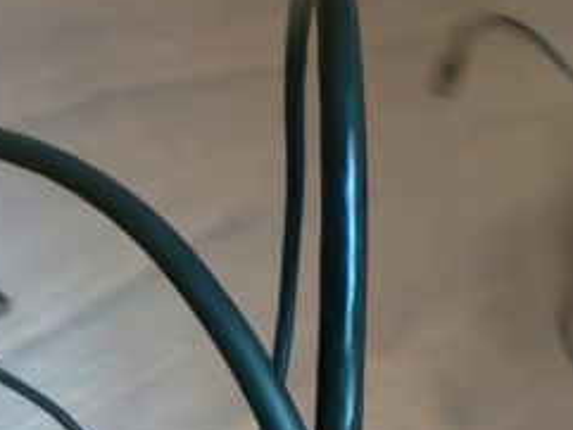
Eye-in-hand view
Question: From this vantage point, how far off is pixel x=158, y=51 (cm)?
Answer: 51.6 cm

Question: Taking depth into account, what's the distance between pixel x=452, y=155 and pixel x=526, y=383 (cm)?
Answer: 18.2 cm

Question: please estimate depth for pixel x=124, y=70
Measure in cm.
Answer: 49.9 cm

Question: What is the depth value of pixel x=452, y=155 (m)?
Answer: 0.595 m

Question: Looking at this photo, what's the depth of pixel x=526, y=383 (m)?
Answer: 0.539 m

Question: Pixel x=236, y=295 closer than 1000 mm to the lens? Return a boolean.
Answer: true

